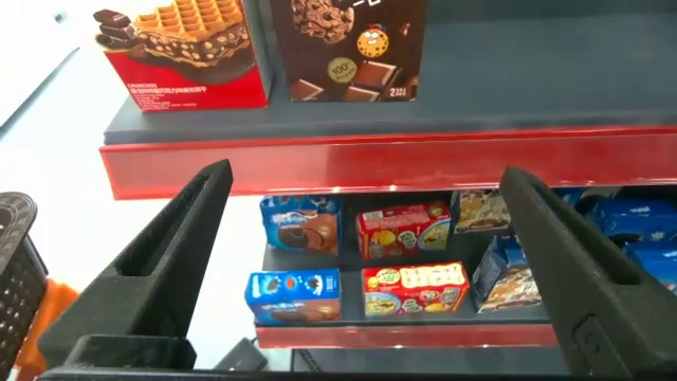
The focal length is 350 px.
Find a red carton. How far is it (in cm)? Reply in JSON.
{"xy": [405, 289], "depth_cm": 48.2}
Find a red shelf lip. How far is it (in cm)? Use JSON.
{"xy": [600, 155], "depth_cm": 22.1}
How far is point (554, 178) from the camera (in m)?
0.232
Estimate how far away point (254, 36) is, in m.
0.214
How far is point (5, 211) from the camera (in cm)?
28.1
